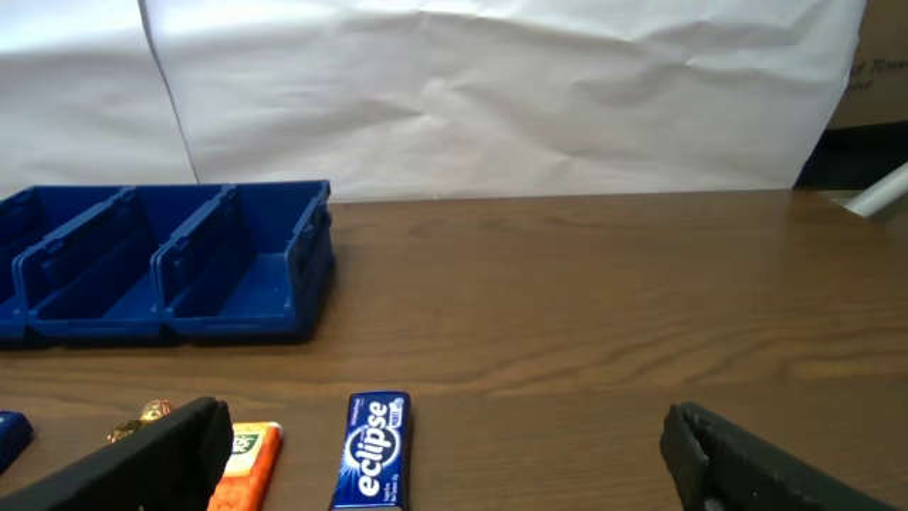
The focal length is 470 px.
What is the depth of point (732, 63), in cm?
55.3
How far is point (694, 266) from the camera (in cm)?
47.5
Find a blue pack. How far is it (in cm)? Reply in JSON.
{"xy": [371, 488], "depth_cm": 24.3}
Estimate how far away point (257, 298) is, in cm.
42.7
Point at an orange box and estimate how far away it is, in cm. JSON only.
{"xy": [244, 483], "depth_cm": 25.4}
